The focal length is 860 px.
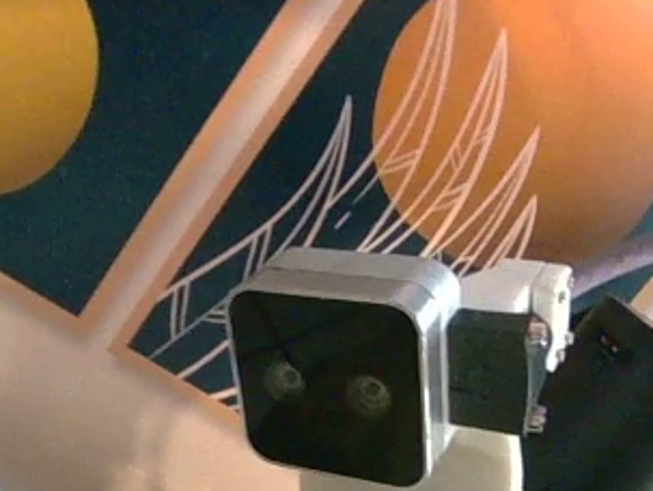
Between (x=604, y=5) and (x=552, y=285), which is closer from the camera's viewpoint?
(x=552, y=285)

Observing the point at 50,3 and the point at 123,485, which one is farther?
the point at 123,485

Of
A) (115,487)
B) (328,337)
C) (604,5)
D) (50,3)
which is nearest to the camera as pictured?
(328,337)

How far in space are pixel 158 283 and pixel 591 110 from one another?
1.113ft

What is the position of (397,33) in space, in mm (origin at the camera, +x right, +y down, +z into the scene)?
(48, -144, 604)

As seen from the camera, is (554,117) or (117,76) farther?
(554,117)

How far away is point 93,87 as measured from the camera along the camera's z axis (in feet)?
1.925

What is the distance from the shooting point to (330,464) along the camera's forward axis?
0.567ft

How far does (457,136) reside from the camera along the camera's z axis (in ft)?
2.065

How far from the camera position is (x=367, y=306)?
15.6 centimetres

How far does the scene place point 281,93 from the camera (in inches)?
23.78

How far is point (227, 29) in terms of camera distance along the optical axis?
0.588m

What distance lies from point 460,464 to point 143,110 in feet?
1.533

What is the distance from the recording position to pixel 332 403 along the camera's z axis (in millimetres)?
167

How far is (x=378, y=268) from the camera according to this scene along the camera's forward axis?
169 millimetres

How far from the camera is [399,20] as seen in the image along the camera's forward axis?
0.601 meters

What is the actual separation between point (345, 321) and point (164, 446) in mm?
542

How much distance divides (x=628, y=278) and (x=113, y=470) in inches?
17.16

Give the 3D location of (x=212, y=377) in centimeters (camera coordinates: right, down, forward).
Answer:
(-8.9, 10.3, 65.4)

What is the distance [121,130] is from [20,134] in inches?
2.72

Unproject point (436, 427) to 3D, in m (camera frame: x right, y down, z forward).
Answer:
(0.021, 0.036, 0.164)

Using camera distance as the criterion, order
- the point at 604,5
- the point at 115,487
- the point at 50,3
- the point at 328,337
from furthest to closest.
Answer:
1. the point at 115,487
2. the point at 604,5
3. the point at 50,3
4. the point at 328,337

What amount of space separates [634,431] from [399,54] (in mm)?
420
